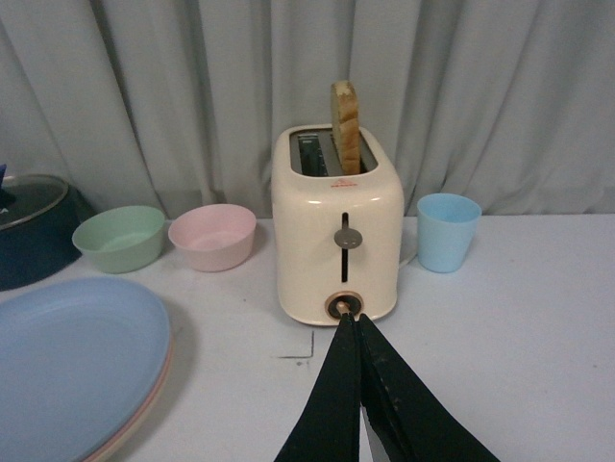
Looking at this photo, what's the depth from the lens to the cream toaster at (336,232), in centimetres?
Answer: Depth: 33.1 cm.
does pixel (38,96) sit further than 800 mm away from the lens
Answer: no
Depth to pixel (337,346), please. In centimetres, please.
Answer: Roughly 8.4 cm.
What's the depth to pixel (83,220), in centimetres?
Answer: About 56.5 cm from the camera.
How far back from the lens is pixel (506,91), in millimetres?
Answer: Around 472 mm.
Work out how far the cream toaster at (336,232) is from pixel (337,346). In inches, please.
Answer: Just about 9.8 in.
